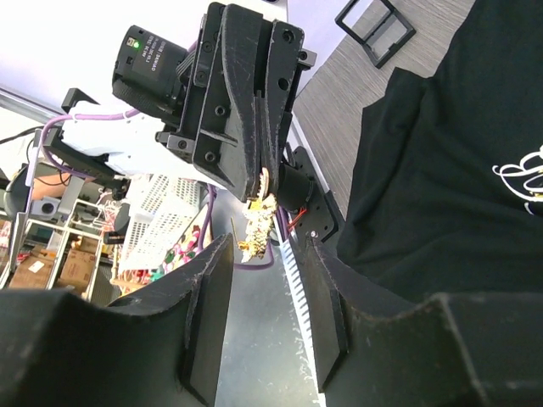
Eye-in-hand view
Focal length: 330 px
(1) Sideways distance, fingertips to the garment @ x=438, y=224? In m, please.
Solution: 0.170 right
